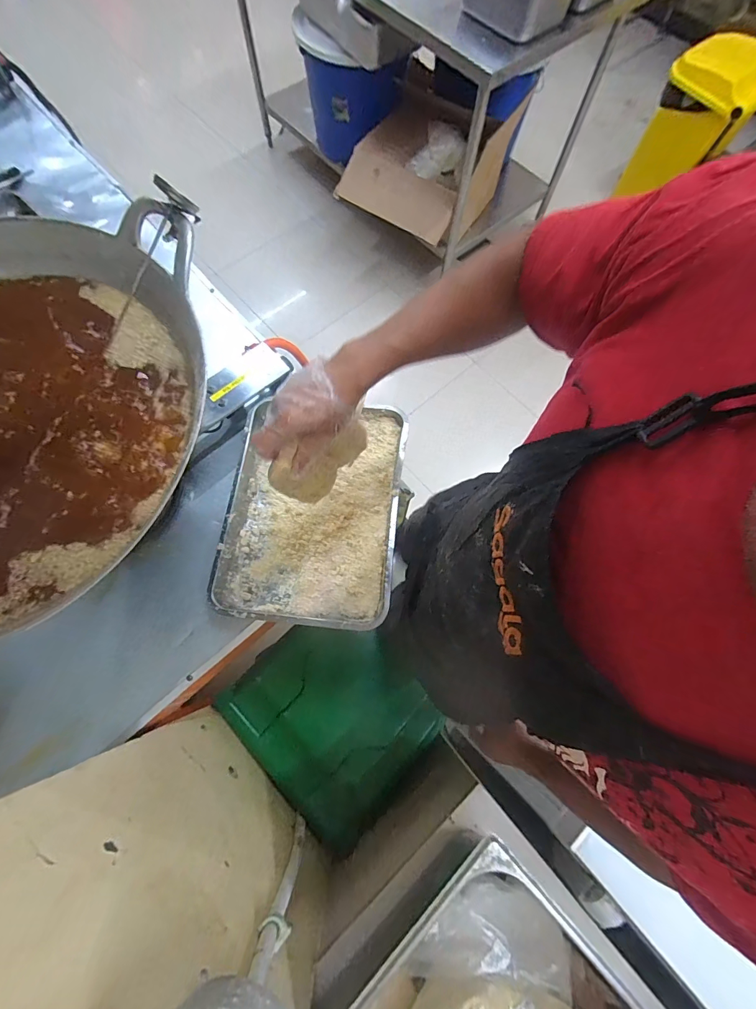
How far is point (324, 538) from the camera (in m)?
0.64
